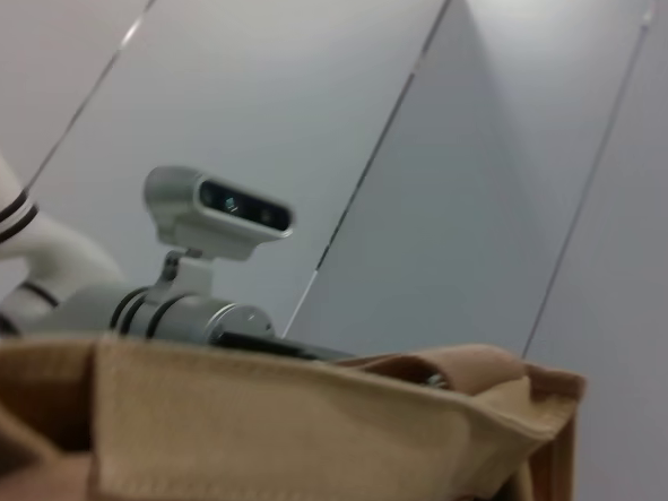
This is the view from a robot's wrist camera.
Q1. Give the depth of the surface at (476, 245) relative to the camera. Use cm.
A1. Roughly 85.5 centimeters from the viewpoint.

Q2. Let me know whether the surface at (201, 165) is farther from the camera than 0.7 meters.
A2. yep

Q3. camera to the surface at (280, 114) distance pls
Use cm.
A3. I'd say 103.7 centimeters.

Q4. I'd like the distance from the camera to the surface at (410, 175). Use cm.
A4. Estimated at 101.6 centimeters.

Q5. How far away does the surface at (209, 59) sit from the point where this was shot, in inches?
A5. I'd estimate 38.0 inches.

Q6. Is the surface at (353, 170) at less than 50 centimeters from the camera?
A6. nope

